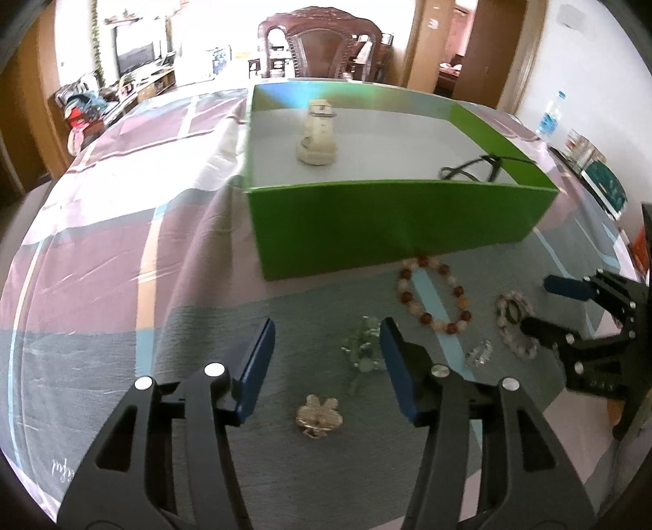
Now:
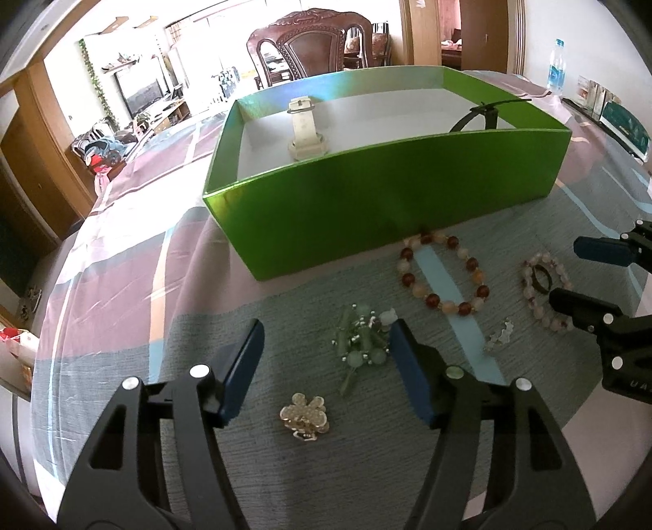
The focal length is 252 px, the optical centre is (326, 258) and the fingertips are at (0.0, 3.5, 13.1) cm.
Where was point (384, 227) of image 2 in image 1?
[387, 247]
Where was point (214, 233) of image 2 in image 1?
[218, 222]
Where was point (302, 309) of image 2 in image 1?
[311, 313]
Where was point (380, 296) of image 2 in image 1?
[382, 309]
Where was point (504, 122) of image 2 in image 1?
[507, 174]
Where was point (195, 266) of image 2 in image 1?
[196, 253]
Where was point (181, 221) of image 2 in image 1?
[176, 201]
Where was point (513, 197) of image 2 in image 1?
[497, 237]
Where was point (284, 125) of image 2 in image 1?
[294, 122]
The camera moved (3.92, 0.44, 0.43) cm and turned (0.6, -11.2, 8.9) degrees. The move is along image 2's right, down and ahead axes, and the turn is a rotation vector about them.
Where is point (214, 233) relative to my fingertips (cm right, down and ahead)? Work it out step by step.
Same point in image 1: (218, 222)
Lens distortion: small
With the camera's turn undone = (218, 222) rotated by (-0.6, 11.2, -8.9) degrees = (269, 239)
Parallax in x = 269 - 214 = 55 px
Pixels from centre = 269 - 326 = -57 px
Depth = (focal length × move right - pixels from centre × move ahead) / parallax = (252 × 3.92 - (-57) × 0.43) / 55 = (987.84 - (-24.51)) / 55 = 1012.35 / 55 = 18.4 cm
Right of the camera ≈ -8.9 cm
Down from the camera ≈ -2.0 cm
From the fingertips = (right, down, depth) - fingertips = (-8.9, -2.0, 18.4) - (0.0, 3.5, 13.1) = (-8.9, -5.5, 5.3) cm
Between the fingers? no
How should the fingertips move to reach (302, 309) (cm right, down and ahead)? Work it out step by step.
Same point in image 1: (311, 313)
Lens distortion: small
With the camera's turn undone = (311, 313) rotated by (-0.6, 11.2, -8.9) degrees = (369, 314)
Parallax in x = 369 - 302 = 67 px
Pixels from centre = 369 - 326 = 43 px
Depth = (focal length × move right - pixels from centre × move ahead) / parallax = (252 × 3.92 - 43 × 0.43) / 67 = (987.84 - 18.49) / 67 = 969.35 / 67 = 14.5 cm
Right of the camera = (x - centre x) × depth / focal length = (302 - 326) × 14.5 / 252 = -1.4 cm
Down from the camera = (y - centre y) × depth / focal length = (309 - 258) × 14.5 / 252 = 2.9 cm
From the fingertips = (right, down, depth) - fingertips = (-1.4, 2.9, 14.5) - (0.0, 3.5, 13.1) = (-1.4, -0.6, 1.4) cm
Between the fingers? no
